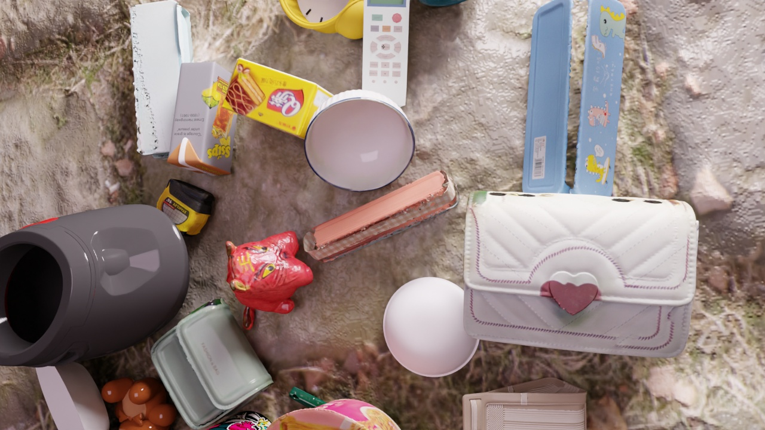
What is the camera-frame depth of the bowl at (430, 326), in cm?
59.1
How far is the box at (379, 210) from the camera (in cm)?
62.3
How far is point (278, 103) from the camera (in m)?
0.60
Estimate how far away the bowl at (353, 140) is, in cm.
60.4
